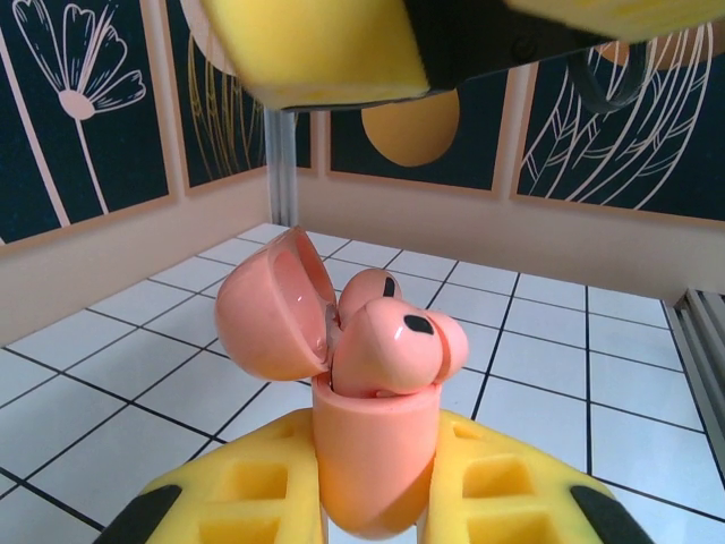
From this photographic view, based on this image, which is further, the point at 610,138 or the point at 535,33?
the point at 610,138

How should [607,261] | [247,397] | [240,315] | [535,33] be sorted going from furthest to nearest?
1. [607,261]
2. [247,397]
3. [535,33]
4. [240,315]

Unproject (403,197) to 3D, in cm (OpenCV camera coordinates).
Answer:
(8.1, -14.2, 83.1)

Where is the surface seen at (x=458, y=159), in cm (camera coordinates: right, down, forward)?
(16.8, -19.8, 76.8)

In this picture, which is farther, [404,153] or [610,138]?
[404,153]

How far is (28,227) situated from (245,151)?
395 mm

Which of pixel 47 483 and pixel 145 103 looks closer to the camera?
pixel 47 483

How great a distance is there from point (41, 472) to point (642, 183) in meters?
0.80

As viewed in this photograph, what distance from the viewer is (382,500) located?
0.221ft

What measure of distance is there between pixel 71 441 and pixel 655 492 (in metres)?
0.48

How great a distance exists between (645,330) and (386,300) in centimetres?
62.5

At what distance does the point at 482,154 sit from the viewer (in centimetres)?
74.9

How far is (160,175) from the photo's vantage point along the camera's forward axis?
0.65 metres

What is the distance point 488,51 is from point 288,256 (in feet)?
0.28

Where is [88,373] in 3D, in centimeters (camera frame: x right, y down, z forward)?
(-28.2, 10.3, 46.2)

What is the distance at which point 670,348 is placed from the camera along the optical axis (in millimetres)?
536

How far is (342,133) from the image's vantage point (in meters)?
0.84

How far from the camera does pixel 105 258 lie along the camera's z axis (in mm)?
595

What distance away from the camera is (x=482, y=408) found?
43.1 centimetres

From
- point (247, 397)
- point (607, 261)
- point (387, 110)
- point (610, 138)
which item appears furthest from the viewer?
point (387, 110)

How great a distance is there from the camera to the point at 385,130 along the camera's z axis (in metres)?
0.80

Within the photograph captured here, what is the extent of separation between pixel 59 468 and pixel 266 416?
166mm

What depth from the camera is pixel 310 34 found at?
80mm
